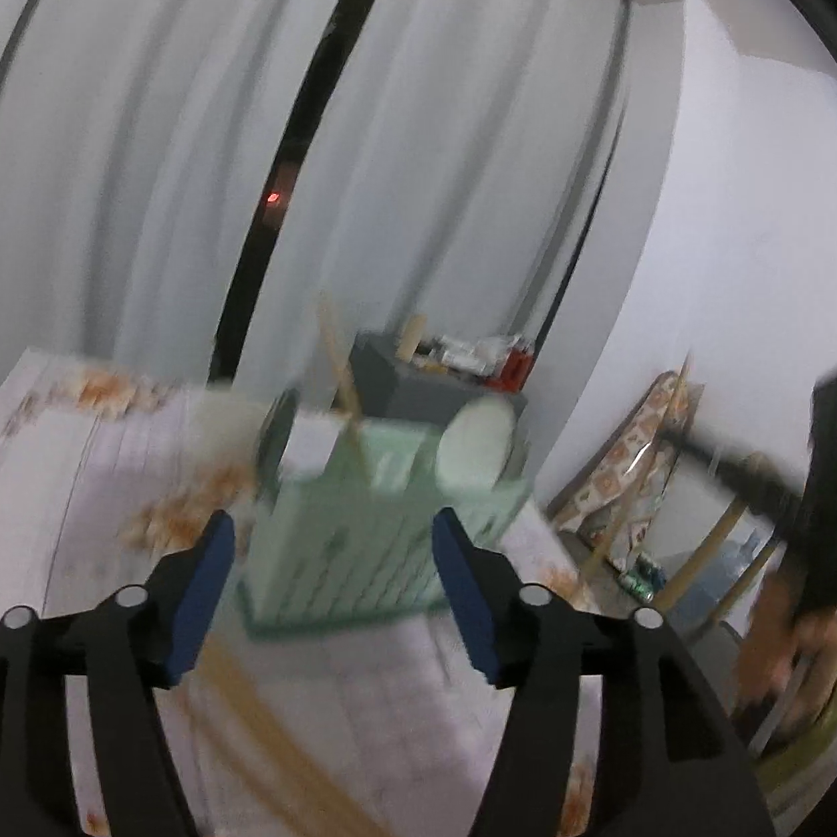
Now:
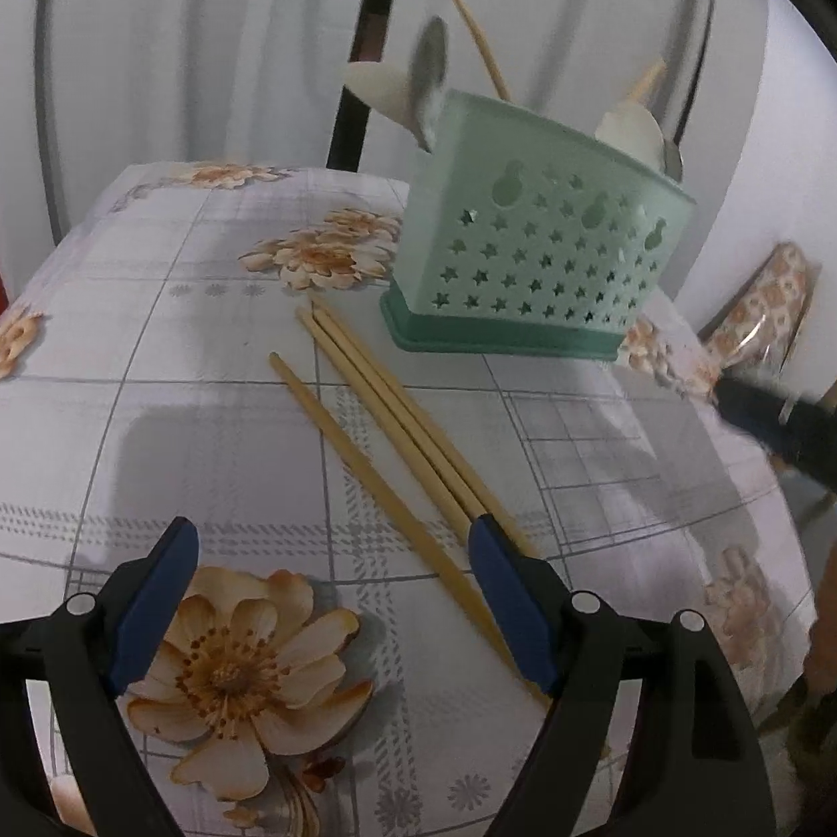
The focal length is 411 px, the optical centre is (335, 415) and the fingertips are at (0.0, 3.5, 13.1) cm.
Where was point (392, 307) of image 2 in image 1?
[246, 600]
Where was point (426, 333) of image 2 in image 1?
[272, 631]
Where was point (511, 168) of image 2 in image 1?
[340, 531]
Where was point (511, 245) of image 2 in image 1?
[342, 575]
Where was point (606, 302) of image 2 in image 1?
[432, 587]
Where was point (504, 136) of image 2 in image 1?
[335, 509]
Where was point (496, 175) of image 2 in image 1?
[327, 536]
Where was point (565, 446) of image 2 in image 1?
[383, 710]
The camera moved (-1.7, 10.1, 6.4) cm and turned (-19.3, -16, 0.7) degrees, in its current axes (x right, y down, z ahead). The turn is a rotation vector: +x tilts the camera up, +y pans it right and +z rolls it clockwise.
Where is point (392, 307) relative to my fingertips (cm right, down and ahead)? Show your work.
In image 1: (246, 600)
Lens distortion: too large to triangulate
Depth ~ 24.0 cm
Right of the camera ~ 3.5 cm
Down from the camera ~ -6.5 cm
Offset = (right, down, depth) - fingertips = (3.5, -6.5, 24.0) - (0.0, 3.5, 13.1) = (3.5, -10.0, 10.9) cm
Between the fingers? no
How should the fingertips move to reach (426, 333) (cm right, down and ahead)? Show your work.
In image 1: (272, 631)
Lens distortion: too large to triangulate
Depth ~ 22.5 cm
Right of the camera ~ 5.2 cm
Down from the camera ~ -4.7 cm
Offset = (right, down, depth) - fingertips = (5.2, -4.7, 22.5) - (0.0, 3.5, 13.1) = (5.2, -8.2, 9.4) cm
Between the fingers? no
